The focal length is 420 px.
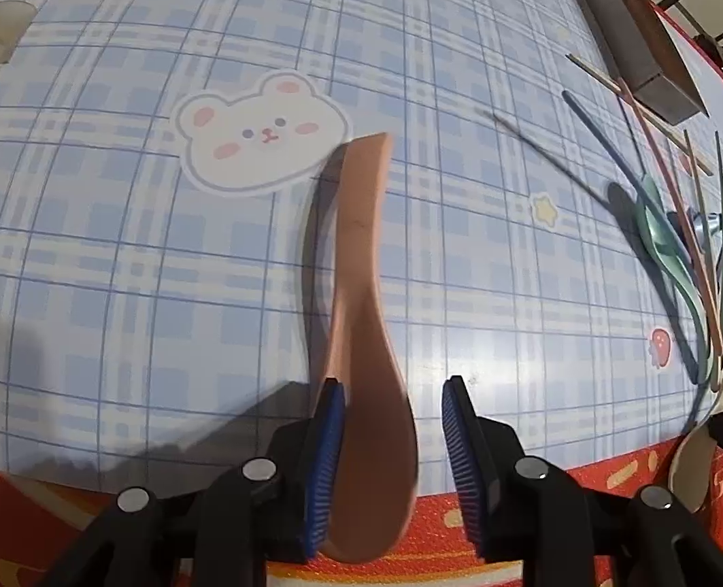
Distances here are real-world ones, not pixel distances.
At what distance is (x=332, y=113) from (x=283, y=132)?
0.076 ft

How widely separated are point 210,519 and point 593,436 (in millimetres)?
178

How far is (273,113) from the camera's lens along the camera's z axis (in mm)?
151

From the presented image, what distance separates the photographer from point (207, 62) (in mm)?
145

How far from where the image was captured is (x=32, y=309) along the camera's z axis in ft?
0.344

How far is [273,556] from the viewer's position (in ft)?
0.206

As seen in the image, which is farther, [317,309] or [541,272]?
[541,272]

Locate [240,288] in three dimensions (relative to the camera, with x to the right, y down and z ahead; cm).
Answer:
(-3.9, -0.2, 13.2)

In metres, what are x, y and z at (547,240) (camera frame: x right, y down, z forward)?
(0.089, -0.026, 0.187)

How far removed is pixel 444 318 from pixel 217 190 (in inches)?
3.74

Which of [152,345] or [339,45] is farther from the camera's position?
[339,45]

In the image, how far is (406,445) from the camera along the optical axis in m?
0.116

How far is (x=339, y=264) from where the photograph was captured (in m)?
0.137

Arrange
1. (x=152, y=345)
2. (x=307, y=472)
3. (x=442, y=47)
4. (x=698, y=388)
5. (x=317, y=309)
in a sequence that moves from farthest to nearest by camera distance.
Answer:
(x=698, y=388), (x=442, y=47), (x=317, y=309), (x=152, y=345), (x=307, y=472)

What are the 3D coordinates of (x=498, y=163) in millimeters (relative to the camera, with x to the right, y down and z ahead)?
(65, -62, 187)

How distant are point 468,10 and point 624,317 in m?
0.210

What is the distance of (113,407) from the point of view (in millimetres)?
109

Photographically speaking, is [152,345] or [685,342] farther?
[685,342]

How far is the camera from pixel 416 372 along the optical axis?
0.147 meters

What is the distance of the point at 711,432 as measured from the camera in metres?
0.193

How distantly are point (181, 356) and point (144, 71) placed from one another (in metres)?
0.113

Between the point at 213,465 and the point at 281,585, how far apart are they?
0.047 m

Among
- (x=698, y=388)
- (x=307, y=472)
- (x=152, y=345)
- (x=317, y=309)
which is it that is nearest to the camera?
(x=307, y=472)
